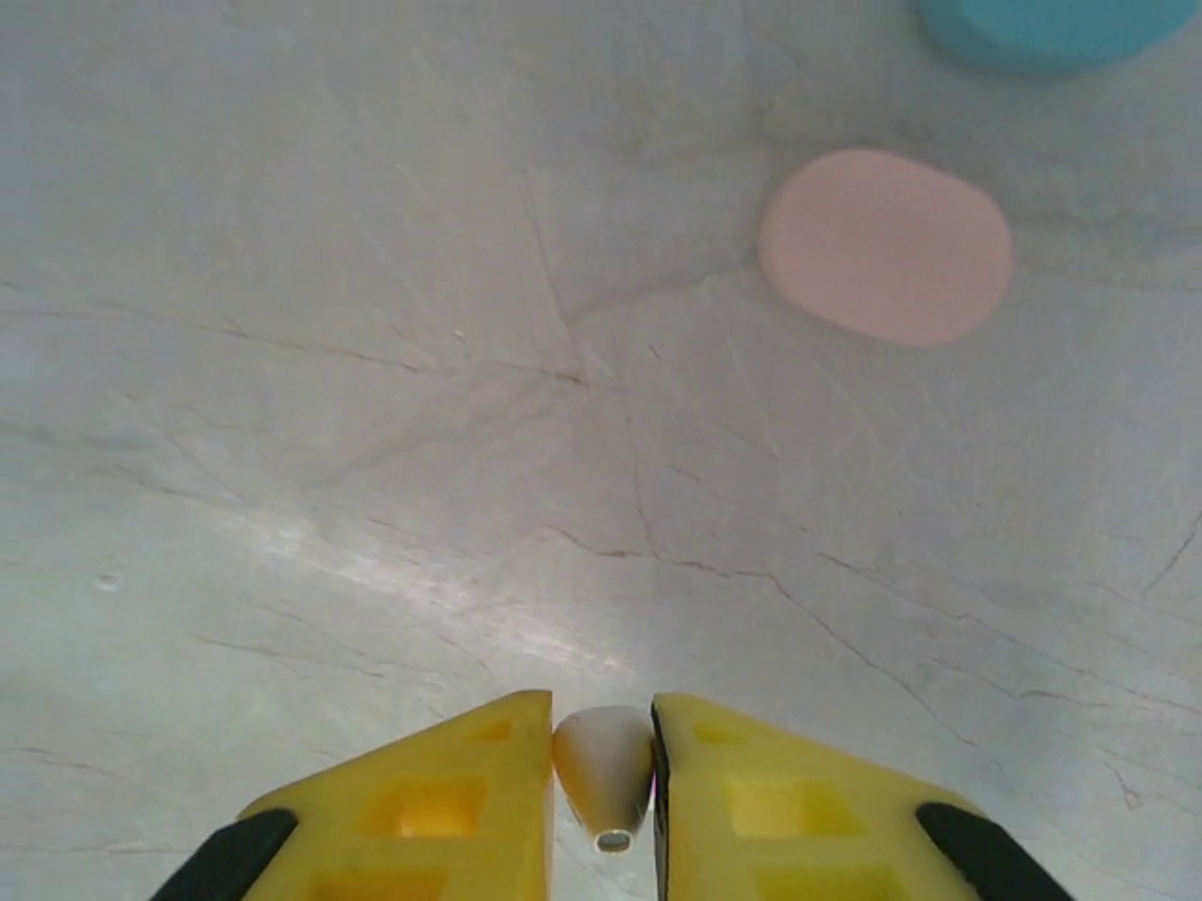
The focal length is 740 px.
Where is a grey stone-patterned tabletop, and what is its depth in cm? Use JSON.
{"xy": [374, 374], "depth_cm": 21.1}
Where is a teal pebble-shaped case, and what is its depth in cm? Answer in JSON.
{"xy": [1052, 30], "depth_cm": 16.4}
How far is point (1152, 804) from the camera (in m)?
0.238
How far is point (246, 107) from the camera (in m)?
0.194
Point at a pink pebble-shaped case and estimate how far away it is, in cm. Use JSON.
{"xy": [887, 246], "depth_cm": 17.6}
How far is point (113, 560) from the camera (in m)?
0.227
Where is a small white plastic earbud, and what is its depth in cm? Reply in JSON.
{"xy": [603, 774], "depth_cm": 8.7}
